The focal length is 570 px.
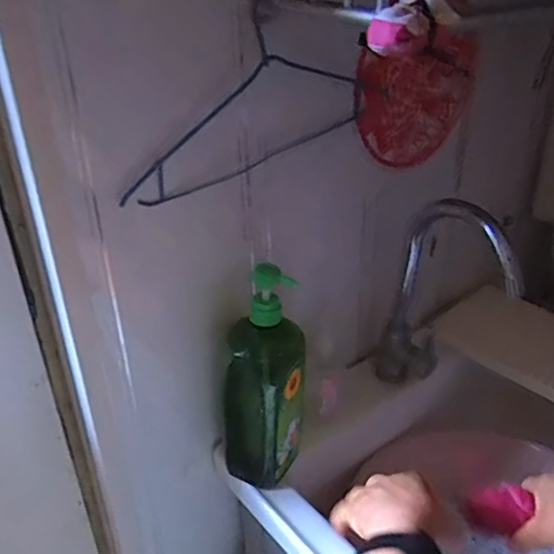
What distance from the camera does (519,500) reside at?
1.859 feet

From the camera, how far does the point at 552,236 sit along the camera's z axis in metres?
1.063

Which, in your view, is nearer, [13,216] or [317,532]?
[13,216]

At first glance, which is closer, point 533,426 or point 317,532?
point 317,532

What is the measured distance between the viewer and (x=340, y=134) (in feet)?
2.360

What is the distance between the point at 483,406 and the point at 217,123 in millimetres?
571

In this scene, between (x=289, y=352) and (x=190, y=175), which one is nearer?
(x=190, y=175)

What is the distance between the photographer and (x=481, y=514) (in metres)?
0.583

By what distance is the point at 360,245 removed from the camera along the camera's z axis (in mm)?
836

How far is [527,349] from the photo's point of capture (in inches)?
35.99

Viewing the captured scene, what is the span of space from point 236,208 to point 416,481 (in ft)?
1.522

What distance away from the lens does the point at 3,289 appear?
59.3 centimetres

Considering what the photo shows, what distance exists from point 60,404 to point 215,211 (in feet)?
1.114

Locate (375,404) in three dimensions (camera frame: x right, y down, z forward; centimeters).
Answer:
(15.1, 19.5, 87.7)

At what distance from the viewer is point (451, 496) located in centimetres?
85.9

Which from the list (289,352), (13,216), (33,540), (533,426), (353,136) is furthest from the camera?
(33,540)

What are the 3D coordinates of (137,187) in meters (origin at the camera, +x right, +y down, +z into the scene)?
(-0.135, -0.086, 0.552)

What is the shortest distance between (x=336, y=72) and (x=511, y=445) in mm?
584

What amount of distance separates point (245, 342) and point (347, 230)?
0.269 metres

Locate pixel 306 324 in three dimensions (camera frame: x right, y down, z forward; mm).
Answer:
(39, 63, 758)

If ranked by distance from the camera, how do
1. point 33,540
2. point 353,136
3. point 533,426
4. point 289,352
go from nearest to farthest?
1. point 289,352
2. point 353,136
3. point 533,426
4. point 33,540

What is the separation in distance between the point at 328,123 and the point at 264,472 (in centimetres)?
42.4

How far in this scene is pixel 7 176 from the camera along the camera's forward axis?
0.555 meters
